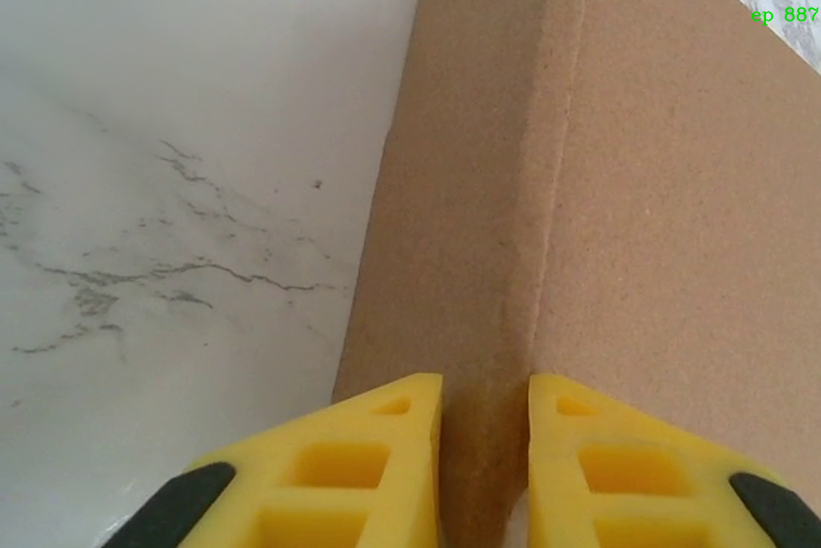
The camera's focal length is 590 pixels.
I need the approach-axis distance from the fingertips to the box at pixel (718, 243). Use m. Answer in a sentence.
Projected onto the approach axis, the distance from the fingertips to the box at pixel (718, 243) comes to 0.046 meters.

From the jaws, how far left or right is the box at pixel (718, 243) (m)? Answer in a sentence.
The arm's lateral step to align the jaws with the box at pixel (718, 243) is 0.054 meters right.

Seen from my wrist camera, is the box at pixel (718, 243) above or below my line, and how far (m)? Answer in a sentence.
Aligning the fingers with the box at pixel (718, 243), as seen in the wrist camera, takes a vertical move of 0.004 meters up.

